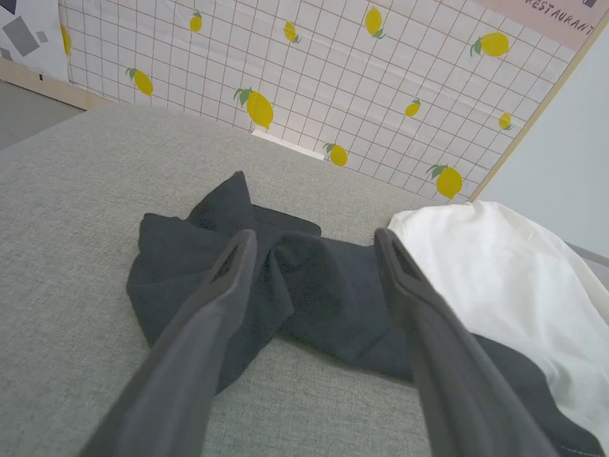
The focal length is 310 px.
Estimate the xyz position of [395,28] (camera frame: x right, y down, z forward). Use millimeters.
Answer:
(212, -467, 704)

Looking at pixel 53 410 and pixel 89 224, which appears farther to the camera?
pixel 89 224

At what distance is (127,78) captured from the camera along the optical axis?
85.8 centimetres

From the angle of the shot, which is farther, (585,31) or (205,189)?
(585,31)

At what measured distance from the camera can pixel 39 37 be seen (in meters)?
0.810

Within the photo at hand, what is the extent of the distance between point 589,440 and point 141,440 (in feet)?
0.872

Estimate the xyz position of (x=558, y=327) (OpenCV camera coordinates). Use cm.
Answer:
(21.8, 8.5, 26.5)

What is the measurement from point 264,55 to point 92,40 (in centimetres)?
48.2

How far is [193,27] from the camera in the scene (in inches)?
29.75

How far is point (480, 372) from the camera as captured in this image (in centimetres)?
6.6

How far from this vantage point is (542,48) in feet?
2.249

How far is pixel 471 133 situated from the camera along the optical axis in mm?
820

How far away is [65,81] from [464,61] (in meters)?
1.109

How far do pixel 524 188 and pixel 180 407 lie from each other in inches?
51.71

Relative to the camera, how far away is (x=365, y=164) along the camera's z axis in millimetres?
916

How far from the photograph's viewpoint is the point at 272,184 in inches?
12.42

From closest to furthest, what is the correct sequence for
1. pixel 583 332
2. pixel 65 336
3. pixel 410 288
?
1. pixel 410 288
2. pixel 65 336
3. pixel 583 332

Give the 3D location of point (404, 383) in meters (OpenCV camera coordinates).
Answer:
(0.061, 0.094, 0.192)

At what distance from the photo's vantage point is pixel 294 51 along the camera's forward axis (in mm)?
760

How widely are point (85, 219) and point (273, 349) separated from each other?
162 mm

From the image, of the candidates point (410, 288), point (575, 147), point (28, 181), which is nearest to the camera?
point (410, 288)

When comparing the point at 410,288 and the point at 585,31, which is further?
the point at 585,31

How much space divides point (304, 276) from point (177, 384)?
14.1 centimetres
